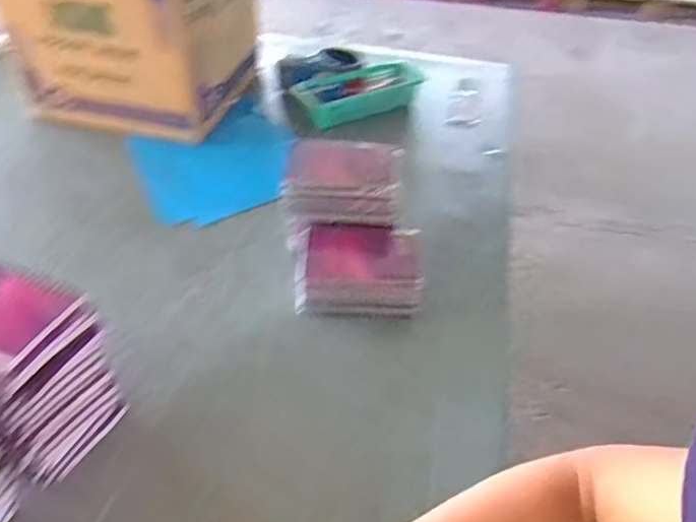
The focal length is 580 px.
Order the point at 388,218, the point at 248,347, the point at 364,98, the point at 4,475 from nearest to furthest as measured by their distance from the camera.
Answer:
the point at 4,475 → the point at 248,347 → the point at 388,218 → the point at 364,98

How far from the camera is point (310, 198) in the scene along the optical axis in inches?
26.73

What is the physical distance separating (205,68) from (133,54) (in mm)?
104

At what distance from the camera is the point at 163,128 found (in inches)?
36.07

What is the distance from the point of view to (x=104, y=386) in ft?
1.748

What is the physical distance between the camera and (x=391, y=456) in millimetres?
587

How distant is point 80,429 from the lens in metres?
0.526

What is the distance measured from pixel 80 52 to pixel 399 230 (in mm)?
557

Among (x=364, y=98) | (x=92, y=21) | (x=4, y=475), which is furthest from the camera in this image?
(x=364, y=98)

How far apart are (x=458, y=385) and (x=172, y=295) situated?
1.094 feet

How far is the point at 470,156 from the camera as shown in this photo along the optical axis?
100.6 cm

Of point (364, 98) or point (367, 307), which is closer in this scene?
point (367, 307)

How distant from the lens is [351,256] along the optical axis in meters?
0.647

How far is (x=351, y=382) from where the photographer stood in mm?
590

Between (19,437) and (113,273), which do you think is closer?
(19,437)

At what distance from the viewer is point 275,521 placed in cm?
50.0

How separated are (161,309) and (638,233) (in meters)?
2.081

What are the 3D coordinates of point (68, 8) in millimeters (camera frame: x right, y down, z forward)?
(-386, -349, 814)

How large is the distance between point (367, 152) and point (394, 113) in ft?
1.081

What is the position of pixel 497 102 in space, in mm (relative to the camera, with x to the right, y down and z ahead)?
(291, -308, 1122)

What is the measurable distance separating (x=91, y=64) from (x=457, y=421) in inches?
28.92

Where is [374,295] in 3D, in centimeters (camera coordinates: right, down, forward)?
(3.0, 3.8, 63.9)

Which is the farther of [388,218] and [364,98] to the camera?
[364,98]
